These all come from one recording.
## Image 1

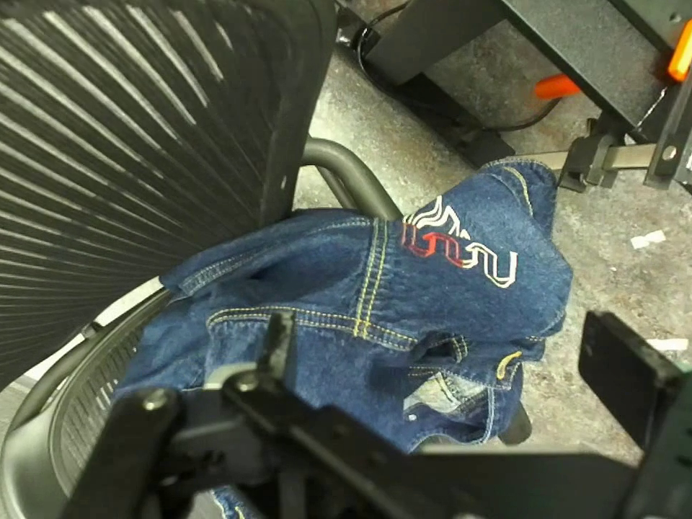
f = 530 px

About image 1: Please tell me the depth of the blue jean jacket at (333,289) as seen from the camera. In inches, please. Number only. 12.8
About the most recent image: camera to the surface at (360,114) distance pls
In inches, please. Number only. 43.1
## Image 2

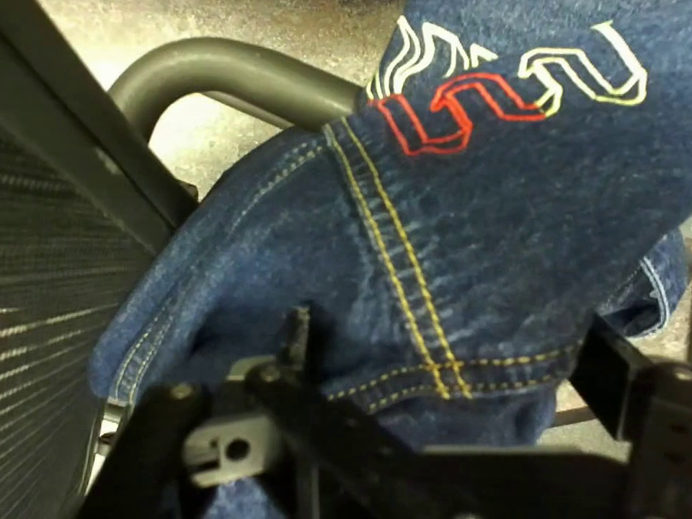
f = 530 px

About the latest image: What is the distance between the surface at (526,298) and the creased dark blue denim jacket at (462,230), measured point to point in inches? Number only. 0.9
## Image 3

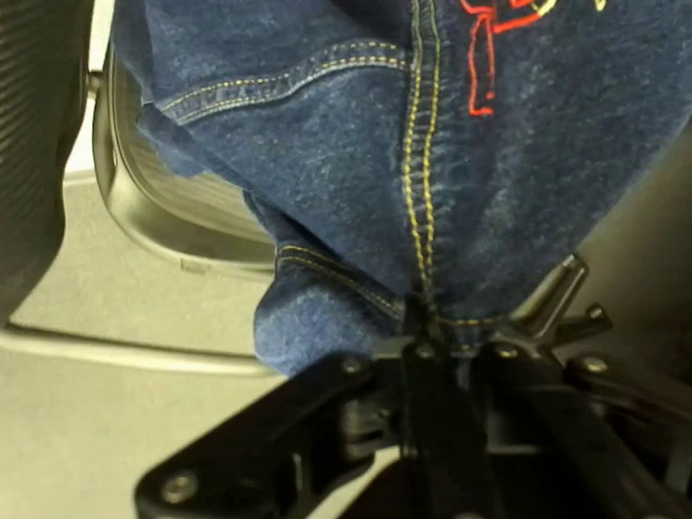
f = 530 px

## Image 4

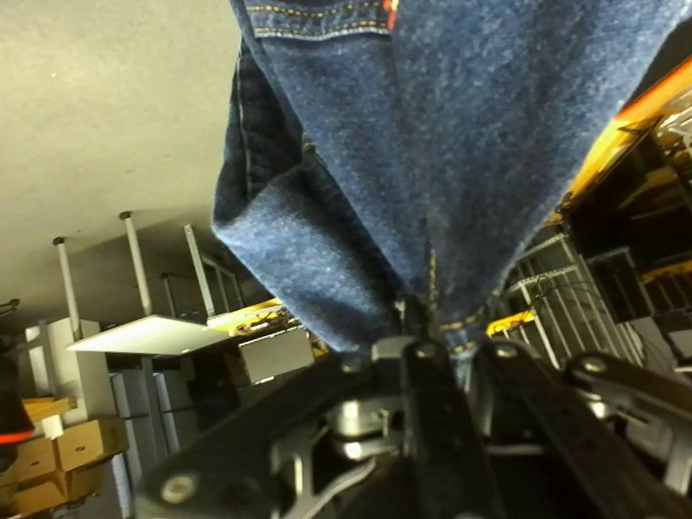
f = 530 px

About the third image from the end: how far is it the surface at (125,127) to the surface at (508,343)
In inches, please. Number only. 5.1
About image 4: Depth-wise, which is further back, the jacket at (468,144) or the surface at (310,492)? jacket at (468,144)
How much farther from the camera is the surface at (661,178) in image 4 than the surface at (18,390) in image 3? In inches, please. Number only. 63.2
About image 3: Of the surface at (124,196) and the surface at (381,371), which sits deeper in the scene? surface at (124,196)
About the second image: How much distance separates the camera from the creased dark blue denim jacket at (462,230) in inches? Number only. 5.7
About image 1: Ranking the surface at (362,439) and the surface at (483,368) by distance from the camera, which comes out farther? surface at (483,368)
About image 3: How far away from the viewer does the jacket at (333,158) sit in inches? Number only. 6.3
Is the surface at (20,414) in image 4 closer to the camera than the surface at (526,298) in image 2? no
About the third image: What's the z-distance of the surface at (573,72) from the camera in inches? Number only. 5.5
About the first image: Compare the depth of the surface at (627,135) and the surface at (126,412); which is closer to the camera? surface at (126,412)
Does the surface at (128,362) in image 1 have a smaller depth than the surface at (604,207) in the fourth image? yes
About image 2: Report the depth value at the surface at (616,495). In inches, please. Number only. 3.2
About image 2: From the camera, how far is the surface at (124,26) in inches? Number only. 32.4
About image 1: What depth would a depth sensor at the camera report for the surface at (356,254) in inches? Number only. 13.2
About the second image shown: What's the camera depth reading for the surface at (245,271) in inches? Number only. 6.7
